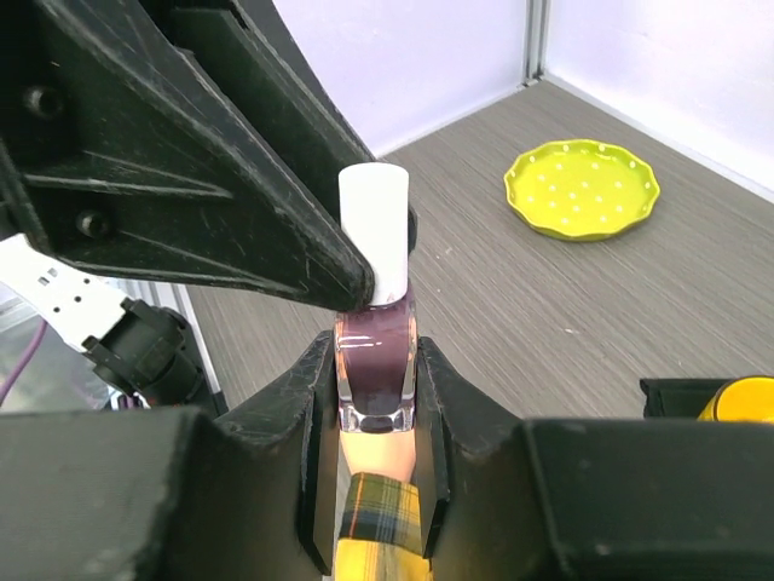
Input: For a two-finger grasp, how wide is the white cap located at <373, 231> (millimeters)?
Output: Approximately 14 millimeters.
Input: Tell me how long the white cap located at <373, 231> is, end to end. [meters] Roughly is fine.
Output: About 0.03 meters.
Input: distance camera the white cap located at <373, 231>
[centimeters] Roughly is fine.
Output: Roughly 10 centimeters.
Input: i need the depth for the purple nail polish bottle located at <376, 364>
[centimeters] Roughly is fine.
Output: 11 centimeters or so.
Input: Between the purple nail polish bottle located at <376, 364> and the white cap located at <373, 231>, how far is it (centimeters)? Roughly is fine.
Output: Best guess: 3 centimeters.
